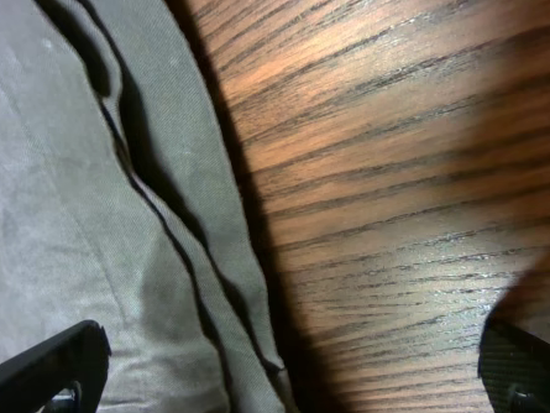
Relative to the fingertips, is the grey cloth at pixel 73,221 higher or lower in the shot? The grey cloth at pixel 73,221 is higher in the shot.
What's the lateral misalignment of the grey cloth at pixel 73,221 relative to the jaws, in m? Approximately 0.073 m to the left.
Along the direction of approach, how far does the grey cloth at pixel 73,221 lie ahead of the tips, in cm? It's 4.3 cm.
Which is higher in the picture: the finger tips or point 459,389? In the picture, the finger tips appear higher than point 459,389.
